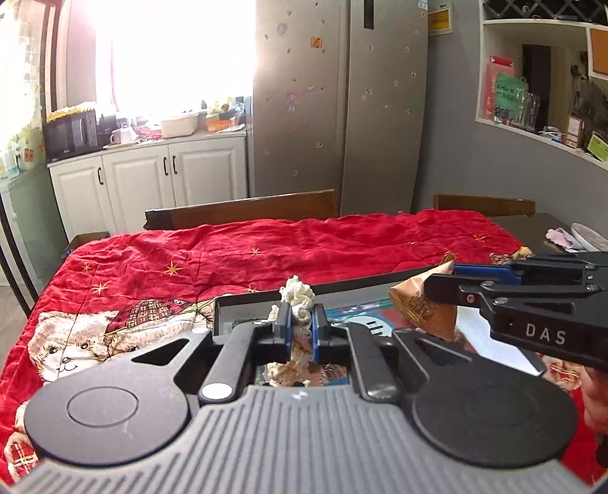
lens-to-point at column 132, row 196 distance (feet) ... 5.0
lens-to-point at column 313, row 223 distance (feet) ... 1.8
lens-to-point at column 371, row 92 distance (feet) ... 4.0
